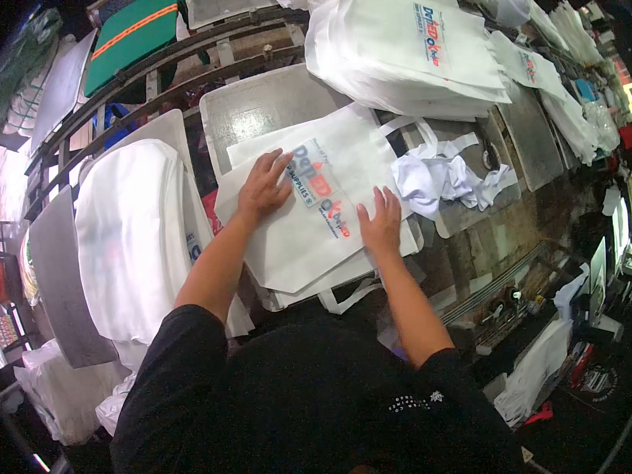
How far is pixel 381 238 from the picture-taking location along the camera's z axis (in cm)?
44.4

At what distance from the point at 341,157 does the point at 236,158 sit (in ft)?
0.76

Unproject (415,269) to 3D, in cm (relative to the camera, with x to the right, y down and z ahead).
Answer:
(59.0, 19.5, 134.9)

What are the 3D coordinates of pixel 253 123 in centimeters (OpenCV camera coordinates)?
(-14.8, -25.7, 50.1)

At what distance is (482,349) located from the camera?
4.517 feet

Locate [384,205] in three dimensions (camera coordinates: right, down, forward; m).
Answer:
(0.136, -0.062, 0.471)

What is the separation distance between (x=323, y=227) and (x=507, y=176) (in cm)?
61.7

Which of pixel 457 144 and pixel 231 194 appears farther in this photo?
pixel 457 144

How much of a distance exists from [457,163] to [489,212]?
0.627 feet

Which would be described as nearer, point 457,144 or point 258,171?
point 258,171

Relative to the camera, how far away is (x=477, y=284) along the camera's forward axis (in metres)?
1.44

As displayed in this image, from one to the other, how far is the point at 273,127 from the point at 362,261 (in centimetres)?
36.3

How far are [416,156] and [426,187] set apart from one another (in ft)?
0.30

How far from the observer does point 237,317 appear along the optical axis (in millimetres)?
481

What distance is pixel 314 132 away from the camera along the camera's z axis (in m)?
0.50

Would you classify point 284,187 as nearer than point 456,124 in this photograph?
Yes

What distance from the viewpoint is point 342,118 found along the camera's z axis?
50.4 centimetres

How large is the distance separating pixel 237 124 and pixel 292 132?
0.433 ft

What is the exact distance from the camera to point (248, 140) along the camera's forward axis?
49.9 centimetres

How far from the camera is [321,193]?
20.19 inches

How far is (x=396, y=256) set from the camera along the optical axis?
437 mm

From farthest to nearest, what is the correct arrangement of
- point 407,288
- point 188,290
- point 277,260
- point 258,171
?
point 277,260, point 258,171, point 407,288, point 188,290

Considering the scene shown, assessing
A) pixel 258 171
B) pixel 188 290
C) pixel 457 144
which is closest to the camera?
pixel 188 290
